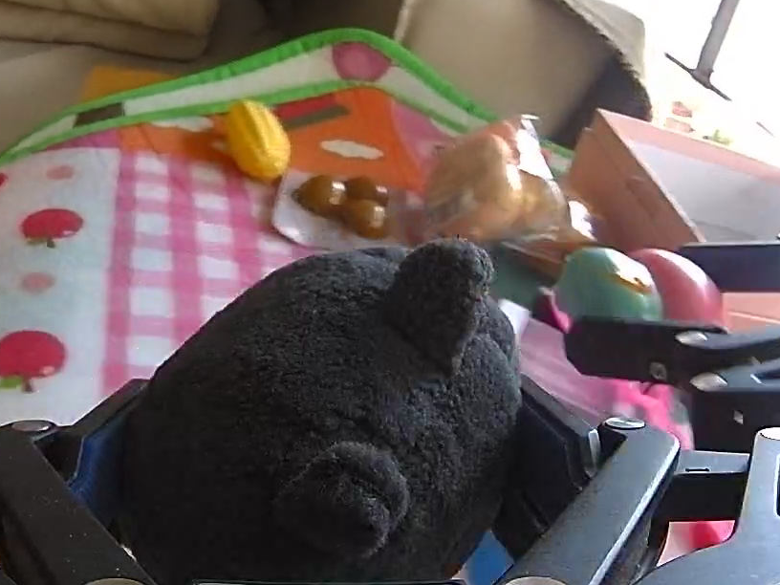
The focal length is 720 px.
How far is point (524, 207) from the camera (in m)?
0.36
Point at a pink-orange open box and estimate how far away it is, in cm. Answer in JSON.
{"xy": [686, 178], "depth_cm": 48.4}
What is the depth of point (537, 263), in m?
0.39
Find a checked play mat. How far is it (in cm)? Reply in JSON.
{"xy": [151, 254], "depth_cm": 31.6}
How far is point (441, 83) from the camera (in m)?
0.54
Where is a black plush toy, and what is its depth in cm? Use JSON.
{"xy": [333, 398], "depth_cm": 9.7}
